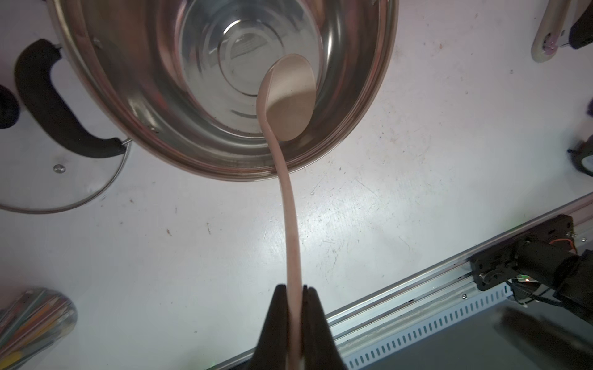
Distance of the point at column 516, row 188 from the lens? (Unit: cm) The point at column 516, row 188 has a depth from the camera of 36 cm.
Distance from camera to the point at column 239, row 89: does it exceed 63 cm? no
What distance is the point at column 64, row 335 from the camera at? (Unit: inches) The distance from the camera to the point at column 64, row 335 is 12 in.
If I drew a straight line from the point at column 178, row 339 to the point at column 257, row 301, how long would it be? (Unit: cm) The direct distance between the point at column 178, row 339 and the point at column 257, row 301 works out to 14 cm.
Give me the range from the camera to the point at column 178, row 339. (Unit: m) The point at column 178, row 339 has a depth from the camera of 0.34 m.
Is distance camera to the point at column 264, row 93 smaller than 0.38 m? yes
